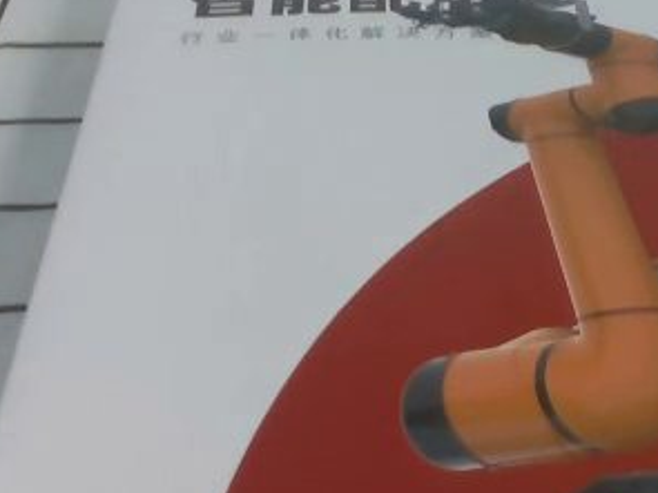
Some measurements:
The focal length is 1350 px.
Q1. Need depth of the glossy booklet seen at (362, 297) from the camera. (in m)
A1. It's about 0.264 m away.

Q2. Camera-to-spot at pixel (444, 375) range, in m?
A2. Its depth is about 0.240 m.

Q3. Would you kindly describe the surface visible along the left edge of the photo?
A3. Pale grey, with dark, roughly horizontal lines.

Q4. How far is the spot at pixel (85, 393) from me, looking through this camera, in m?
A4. It's roughly 0.259 m from the lens.

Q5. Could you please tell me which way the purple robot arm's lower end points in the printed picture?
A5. The arm is orange, not purple; its lower end points left.

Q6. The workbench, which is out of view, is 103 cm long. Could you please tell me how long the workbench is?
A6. 103 cm

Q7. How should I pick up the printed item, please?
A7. Gently by its edges, without creasing it.

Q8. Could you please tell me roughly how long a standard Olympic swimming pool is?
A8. A standard Olympic swimming pool is 50 metres long.

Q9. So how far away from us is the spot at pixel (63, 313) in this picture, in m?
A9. That's 0.274 m.

